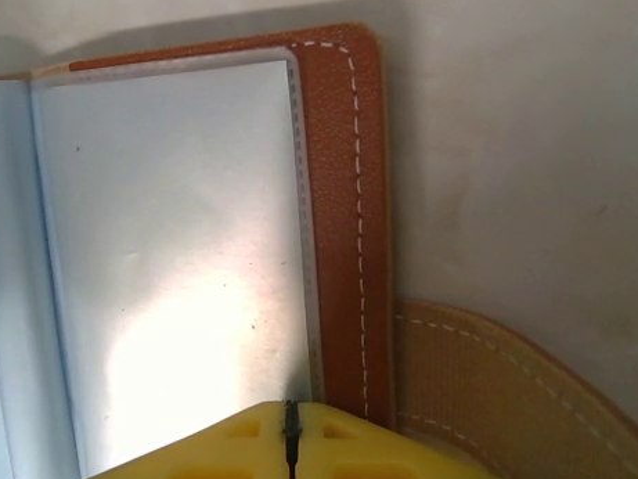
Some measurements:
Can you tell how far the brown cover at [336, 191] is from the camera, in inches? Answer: That's 3.2in.
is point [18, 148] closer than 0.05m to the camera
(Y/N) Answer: N
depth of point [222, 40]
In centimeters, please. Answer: 8.6cm or so.
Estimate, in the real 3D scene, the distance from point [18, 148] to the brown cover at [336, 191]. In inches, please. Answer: Around 2.6in.
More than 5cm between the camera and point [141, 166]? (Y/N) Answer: Y
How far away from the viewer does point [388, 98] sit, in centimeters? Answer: 8.0cm, roughly.
